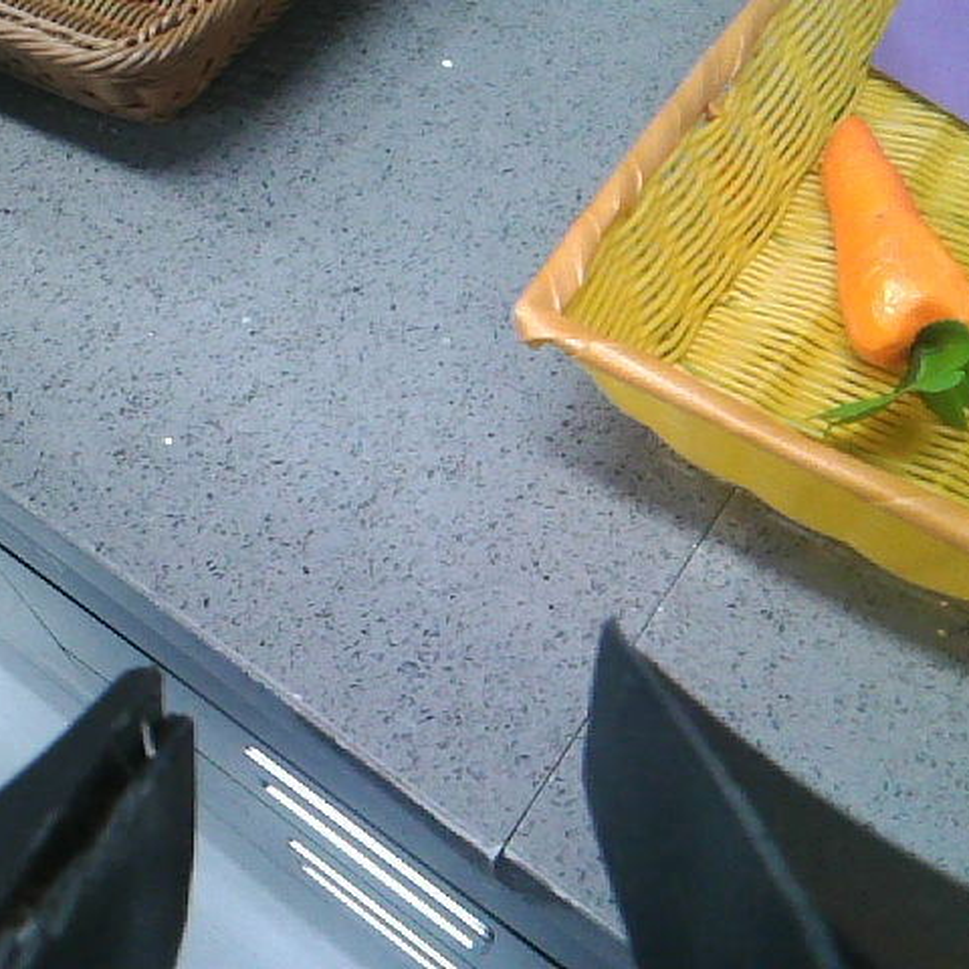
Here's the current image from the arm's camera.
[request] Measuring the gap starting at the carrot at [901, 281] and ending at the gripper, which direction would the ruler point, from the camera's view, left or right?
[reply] left
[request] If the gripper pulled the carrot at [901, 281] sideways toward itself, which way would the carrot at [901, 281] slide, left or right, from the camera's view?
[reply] left
